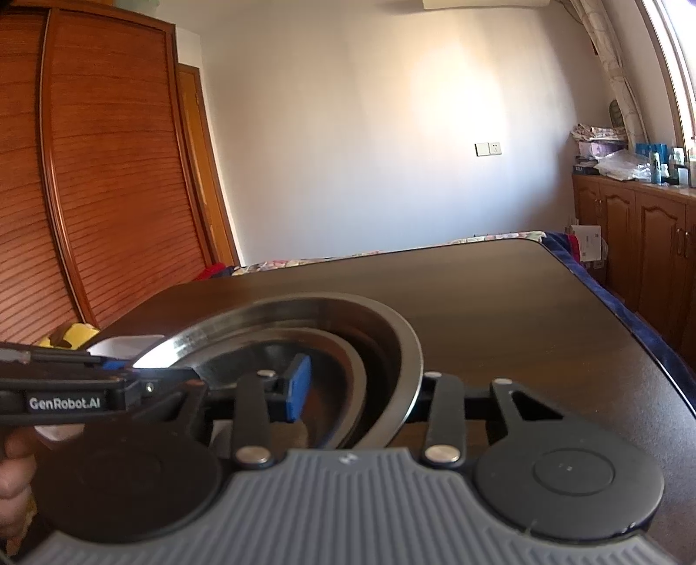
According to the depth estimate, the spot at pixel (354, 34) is 168 centimetres from the camera.
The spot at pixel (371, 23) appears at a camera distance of 162 centimetres.
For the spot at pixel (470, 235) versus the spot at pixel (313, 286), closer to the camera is the spot at pixel (313, 286).
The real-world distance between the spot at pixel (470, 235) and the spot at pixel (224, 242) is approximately 177 centimetres.
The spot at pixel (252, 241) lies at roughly 241 centimetres from the camera.
